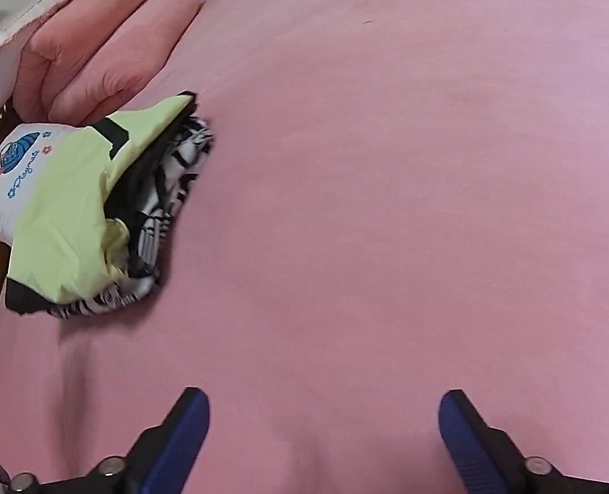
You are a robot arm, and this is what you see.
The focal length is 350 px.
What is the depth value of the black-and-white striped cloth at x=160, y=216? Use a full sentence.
From the lens, the black-and-white striped cloth at x=160, y=216 is about 0.367 meters away.

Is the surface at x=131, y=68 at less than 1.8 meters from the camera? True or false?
True

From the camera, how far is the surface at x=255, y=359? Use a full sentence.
The surface at x=255, y=359 has a depth from the camera of 0.265 meters.

